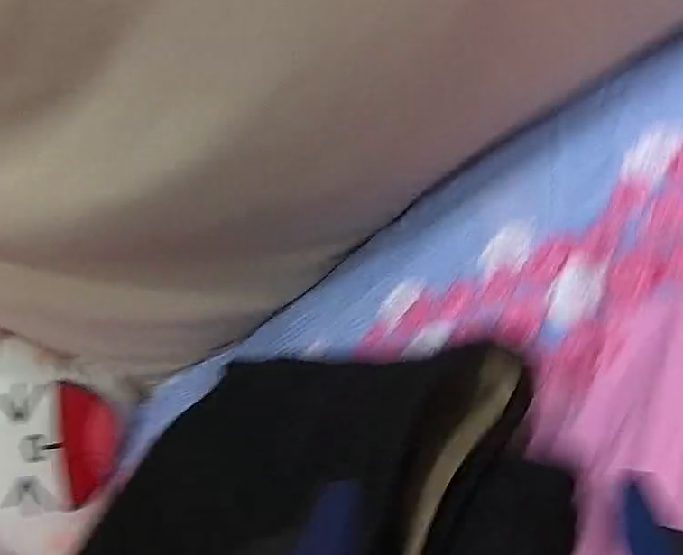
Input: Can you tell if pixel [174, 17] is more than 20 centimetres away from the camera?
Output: Yes
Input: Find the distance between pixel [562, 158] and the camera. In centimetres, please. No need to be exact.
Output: 32 centimetres, roughly.
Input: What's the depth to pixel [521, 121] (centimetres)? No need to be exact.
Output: Roughly 34 centimetres.
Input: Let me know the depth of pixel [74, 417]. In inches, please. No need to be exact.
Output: Somewhere near 30 inches.
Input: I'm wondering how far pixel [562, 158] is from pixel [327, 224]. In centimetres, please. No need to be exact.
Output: ~17 centimetres
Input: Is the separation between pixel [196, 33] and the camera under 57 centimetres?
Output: Yes
